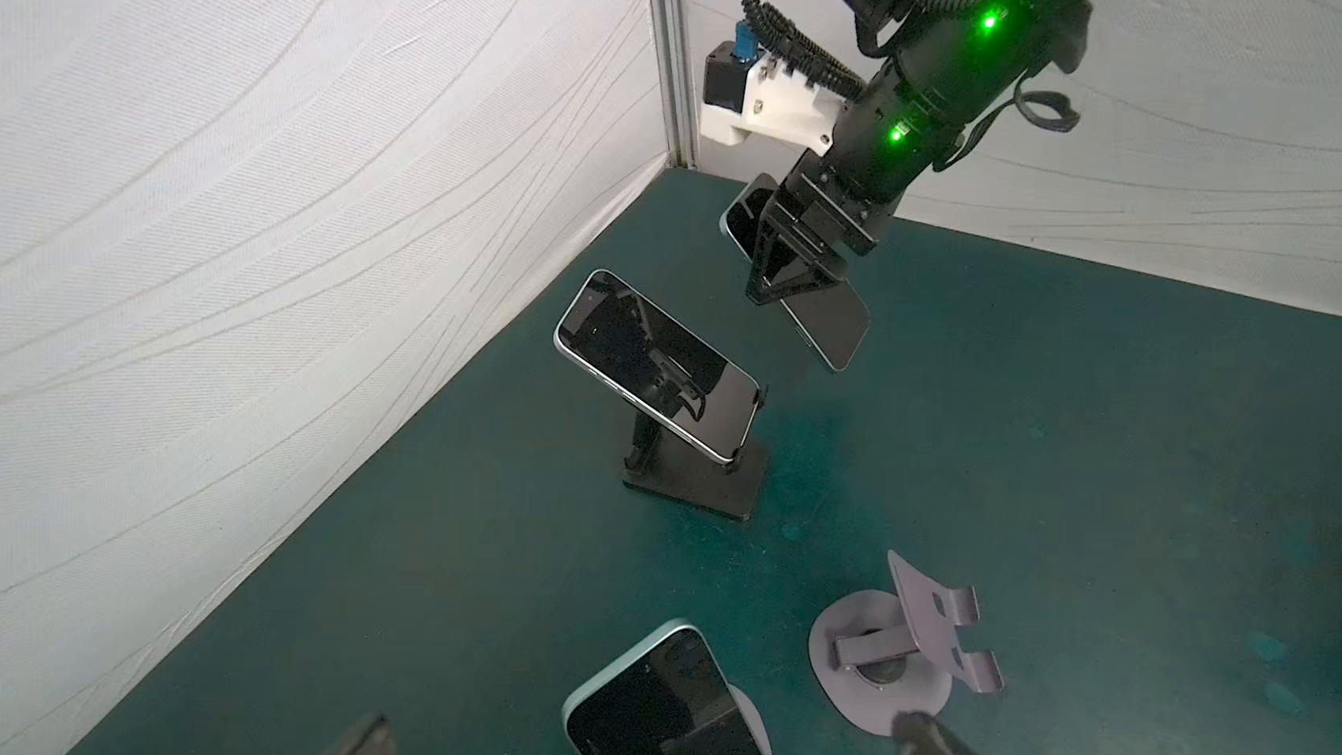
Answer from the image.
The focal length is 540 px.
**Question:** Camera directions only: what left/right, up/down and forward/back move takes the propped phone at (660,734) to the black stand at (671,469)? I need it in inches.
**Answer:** 0.6 inches right, 4.0 inches up and 8.4 inches forward

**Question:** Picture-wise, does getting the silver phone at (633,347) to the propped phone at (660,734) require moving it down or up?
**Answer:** down

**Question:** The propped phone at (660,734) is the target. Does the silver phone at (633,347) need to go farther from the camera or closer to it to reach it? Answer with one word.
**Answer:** closer

